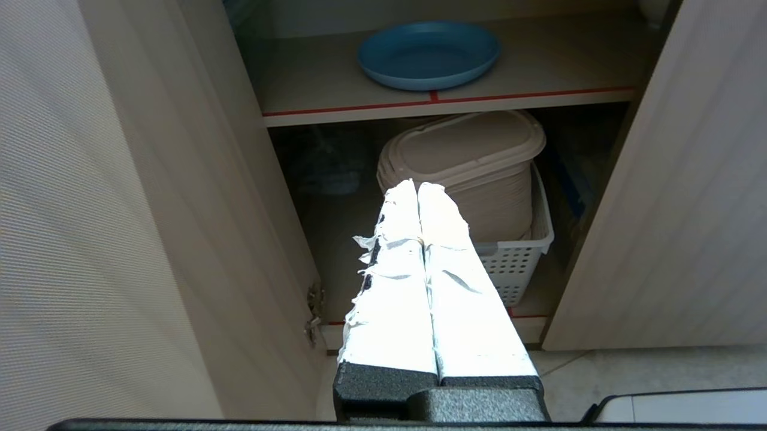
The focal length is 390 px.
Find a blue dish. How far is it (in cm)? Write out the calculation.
Location: (427, 55)
Endpoints: (358, 61), (499, 50)
Size in the image = sqrt((499 - 358)^2 + (61 - 50)^2) = 141 px
True size: about 19.6 cm
Distance from the camera = focal length * true size / size in the image = 390 * 19.6 / 141 = 54.2 cm
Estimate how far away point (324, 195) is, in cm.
101.5
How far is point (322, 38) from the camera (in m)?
0.681
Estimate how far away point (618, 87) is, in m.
0.474
